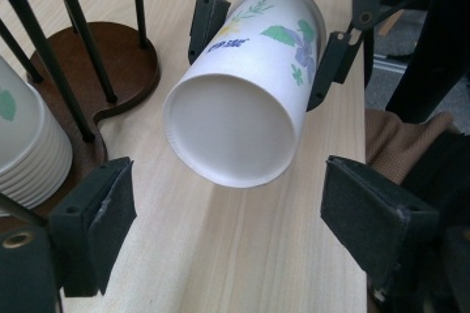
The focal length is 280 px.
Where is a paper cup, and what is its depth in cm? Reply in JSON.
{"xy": [236, 102], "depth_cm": 10.2}
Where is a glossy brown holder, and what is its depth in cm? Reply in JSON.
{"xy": [131, 61], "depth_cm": 24.1}
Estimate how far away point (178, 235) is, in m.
0.182
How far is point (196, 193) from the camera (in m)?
0.197
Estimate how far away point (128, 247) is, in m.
0.177
